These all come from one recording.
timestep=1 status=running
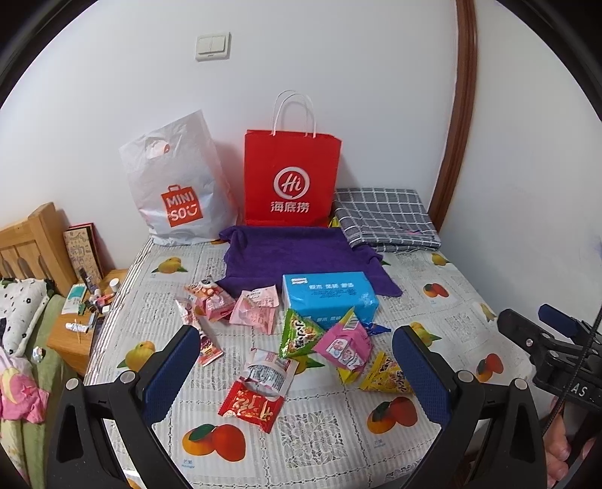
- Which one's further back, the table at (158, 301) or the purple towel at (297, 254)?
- the purple towel
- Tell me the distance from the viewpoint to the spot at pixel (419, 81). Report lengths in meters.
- 0.488 m
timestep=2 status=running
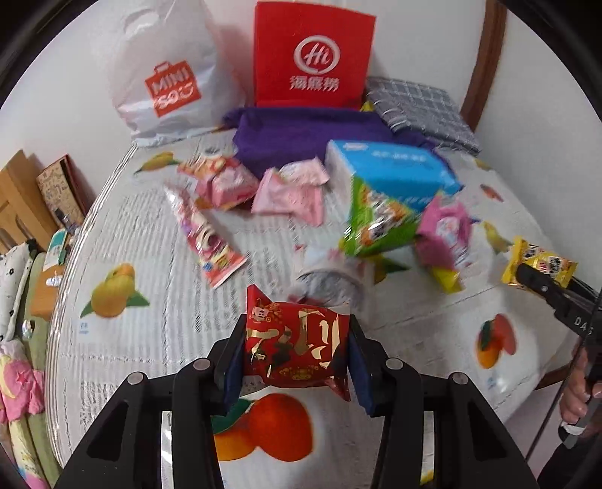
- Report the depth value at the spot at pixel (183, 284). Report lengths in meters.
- 0.188 m
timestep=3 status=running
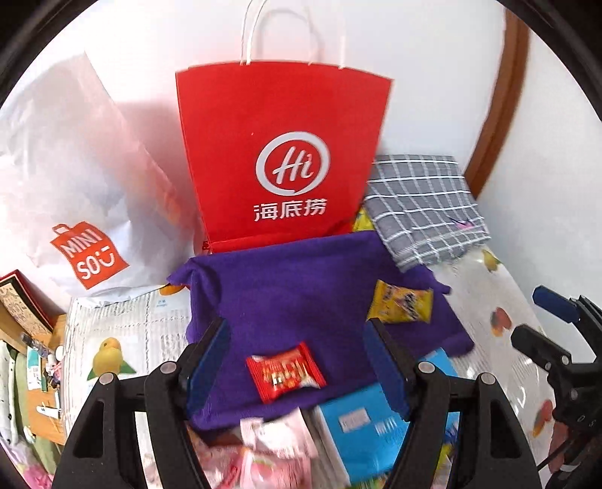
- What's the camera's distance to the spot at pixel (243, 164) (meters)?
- 0.225 m
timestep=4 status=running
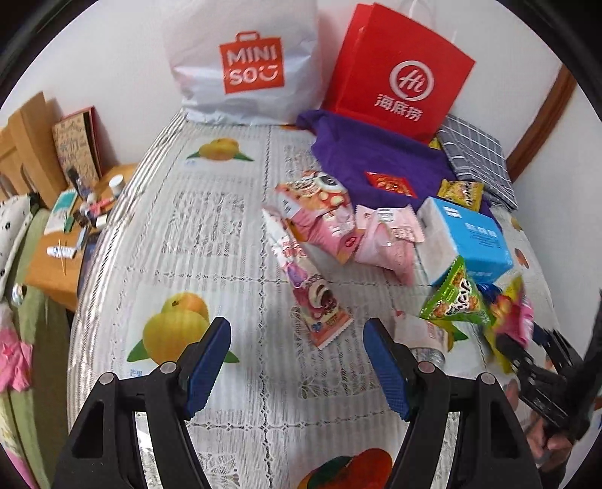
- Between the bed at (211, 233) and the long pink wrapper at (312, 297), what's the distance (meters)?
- 0.114 m
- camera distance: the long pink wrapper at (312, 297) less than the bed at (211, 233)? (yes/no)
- yes
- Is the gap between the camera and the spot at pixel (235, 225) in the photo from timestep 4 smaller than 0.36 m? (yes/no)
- yes
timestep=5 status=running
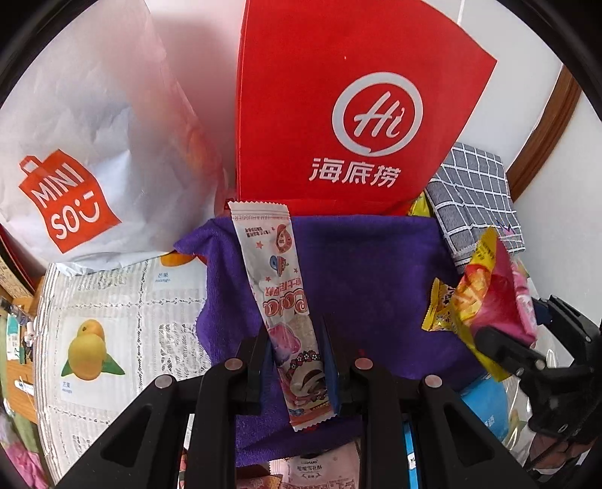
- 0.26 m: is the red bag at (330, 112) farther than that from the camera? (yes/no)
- no
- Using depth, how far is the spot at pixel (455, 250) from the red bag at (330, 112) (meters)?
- 0.228 m
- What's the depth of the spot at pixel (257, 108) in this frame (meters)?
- 0.136 m
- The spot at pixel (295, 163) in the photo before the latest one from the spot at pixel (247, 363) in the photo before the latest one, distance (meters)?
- 0.251 m
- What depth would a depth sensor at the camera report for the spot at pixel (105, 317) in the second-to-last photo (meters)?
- 0.142 m
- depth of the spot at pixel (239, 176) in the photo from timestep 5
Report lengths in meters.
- 0.189 m
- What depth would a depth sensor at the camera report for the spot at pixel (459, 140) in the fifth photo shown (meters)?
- 0.314 m
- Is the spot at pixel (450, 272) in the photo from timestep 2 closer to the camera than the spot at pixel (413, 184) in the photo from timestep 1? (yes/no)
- yes
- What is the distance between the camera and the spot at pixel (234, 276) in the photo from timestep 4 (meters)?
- 0.192 m
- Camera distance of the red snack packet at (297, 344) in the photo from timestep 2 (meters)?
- 0.088 m
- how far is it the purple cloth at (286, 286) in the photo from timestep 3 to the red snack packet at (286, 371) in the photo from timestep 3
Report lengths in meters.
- 0.124 m
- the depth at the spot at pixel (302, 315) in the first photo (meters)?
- 0.354 m
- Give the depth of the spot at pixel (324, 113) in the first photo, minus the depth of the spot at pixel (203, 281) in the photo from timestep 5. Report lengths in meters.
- 0.328 m
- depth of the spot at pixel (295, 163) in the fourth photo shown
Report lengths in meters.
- 0.293 m
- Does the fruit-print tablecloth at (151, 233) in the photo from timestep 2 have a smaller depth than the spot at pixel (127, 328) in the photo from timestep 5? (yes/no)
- no
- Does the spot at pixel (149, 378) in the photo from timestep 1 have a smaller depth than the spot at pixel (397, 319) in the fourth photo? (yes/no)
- yes
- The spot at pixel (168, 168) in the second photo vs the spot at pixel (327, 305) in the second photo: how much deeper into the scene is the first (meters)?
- 0.136 m
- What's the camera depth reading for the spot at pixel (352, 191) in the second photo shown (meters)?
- 0.200 m
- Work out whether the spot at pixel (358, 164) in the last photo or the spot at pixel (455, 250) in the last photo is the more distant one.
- the spot at pixel (455, 250) in the last photo
